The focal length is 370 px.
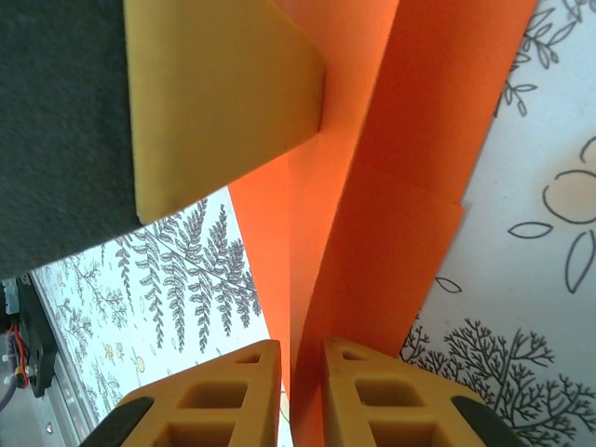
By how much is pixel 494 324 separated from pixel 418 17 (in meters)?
0.062

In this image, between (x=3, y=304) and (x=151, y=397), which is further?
(x=3, y=304)

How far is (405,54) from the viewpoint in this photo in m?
0.072

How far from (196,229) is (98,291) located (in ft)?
0.394

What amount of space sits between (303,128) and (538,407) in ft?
0.225

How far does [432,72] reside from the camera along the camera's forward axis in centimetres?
7.0

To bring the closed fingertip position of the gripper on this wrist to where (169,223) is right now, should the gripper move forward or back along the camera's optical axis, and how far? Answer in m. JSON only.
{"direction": "forward", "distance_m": 0.064}

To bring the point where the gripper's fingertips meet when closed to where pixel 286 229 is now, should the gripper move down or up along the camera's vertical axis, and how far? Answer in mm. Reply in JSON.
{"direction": "up", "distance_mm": 32}

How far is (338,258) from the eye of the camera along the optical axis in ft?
0.279

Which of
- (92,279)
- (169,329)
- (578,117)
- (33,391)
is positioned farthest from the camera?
(33,391)

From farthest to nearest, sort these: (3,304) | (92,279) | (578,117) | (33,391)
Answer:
(33,391), (3,304), (92,279), (578,117)

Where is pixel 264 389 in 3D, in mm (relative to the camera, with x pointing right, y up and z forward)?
(-6, -31, 67)

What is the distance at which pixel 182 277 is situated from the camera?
0.154 metres

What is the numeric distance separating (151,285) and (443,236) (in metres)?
0.142

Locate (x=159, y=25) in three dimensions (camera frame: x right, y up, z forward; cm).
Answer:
(-1.5, 2.1, 3.9)

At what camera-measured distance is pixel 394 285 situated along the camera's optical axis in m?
0.082

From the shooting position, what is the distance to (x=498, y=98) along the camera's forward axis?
0.223 ft

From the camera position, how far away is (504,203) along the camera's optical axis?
0.071 meters

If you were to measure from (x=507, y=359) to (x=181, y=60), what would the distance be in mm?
78

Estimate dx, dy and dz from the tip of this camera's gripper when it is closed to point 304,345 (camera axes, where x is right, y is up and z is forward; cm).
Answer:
(0.1, 0.5, -0.5)

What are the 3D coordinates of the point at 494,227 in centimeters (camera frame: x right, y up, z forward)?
(3.9, -0.1, 7.2)

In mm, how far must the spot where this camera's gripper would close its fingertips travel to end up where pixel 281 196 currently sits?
44

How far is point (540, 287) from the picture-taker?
2.66 inches

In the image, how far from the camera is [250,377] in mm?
72

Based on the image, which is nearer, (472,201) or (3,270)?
(3,270)

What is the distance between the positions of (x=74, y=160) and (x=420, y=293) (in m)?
0.069

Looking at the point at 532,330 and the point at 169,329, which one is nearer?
the point at 532,330
